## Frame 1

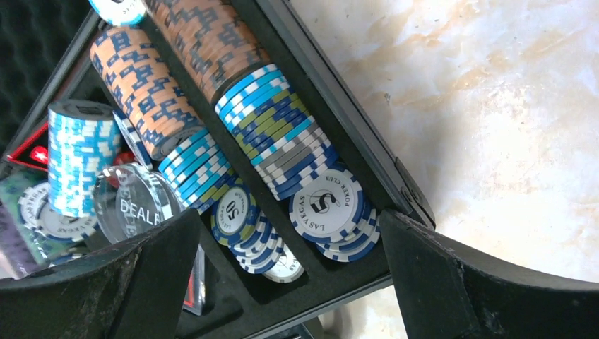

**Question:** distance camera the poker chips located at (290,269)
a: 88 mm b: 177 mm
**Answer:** b

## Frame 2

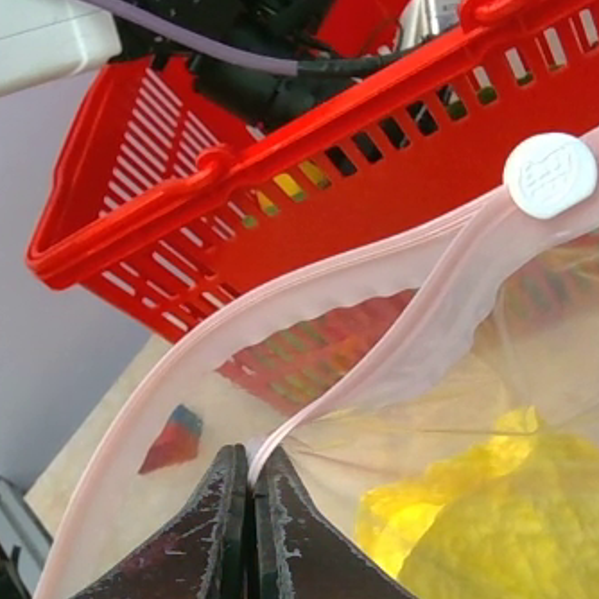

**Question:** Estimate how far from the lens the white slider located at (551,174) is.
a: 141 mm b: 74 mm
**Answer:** a

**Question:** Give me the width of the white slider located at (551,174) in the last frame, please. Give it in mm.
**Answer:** 17 mm.

